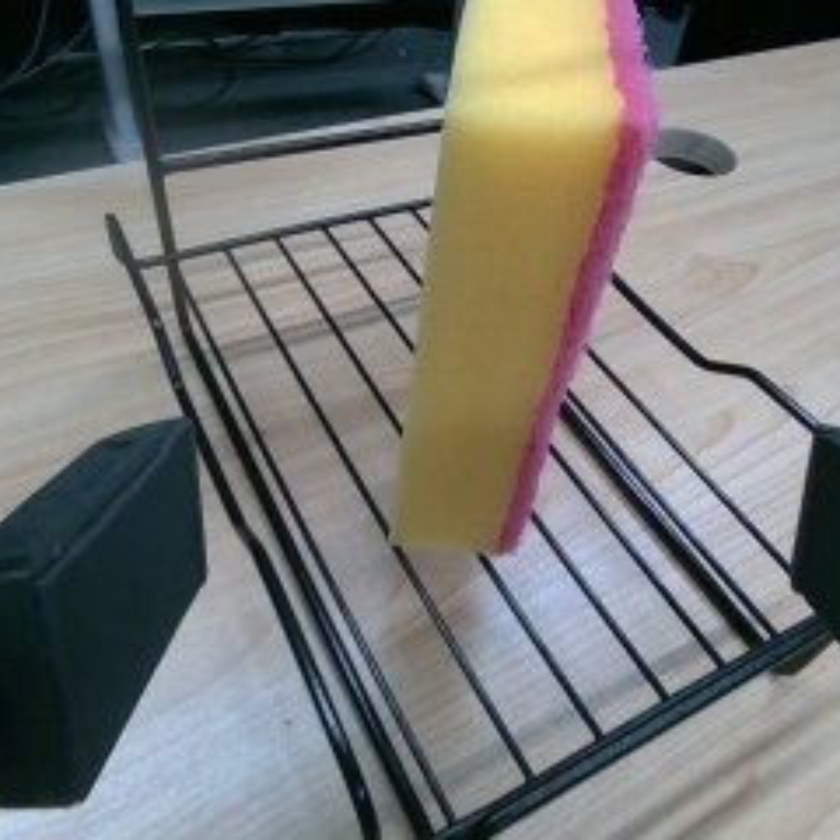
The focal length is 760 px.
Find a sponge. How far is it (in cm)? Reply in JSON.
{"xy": [551, 110], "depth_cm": 10.4}
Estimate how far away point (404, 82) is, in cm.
185.9
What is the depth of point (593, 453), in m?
0.255
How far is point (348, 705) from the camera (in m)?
0.191
